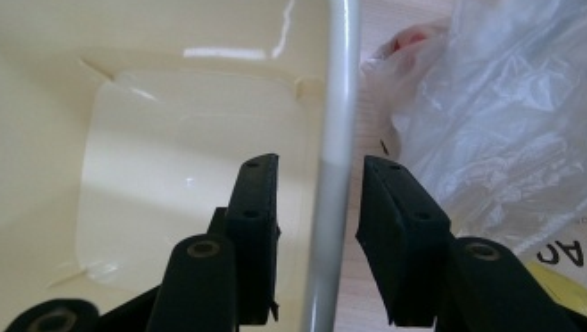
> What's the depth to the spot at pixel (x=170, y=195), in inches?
9.7 in
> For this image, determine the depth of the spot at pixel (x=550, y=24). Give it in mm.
118 mm
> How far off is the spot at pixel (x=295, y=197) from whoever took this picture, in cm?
24.7 cm
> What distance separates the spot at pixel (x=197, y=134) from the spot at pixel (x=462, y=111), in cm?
17.0 cm
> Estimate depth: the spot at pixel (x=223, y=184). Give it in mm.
248 mm
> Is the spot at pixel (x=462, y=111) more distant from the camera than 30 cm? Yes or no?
No
